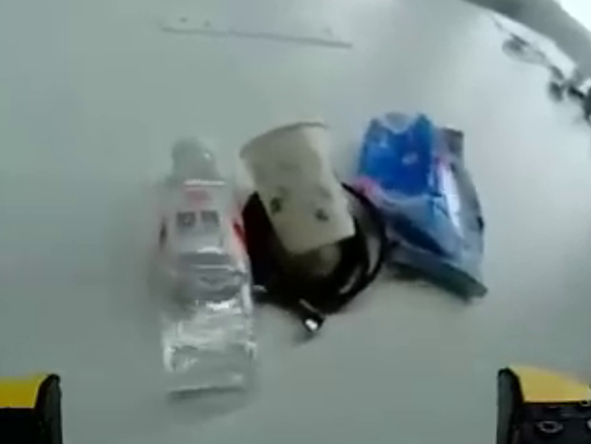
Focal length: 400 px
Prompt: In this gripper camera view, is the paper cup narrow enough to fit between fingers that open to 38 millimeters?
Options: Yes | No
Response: No

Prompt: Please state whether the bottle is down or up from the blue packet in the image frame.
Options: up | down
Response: down

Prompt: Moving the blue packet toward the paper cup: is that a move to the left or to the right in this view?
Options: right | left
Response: left

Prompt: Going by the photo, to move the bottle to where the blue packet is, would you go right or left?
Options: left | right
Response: right

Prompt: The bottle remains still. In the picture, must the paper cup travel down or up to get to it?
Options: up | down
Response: down

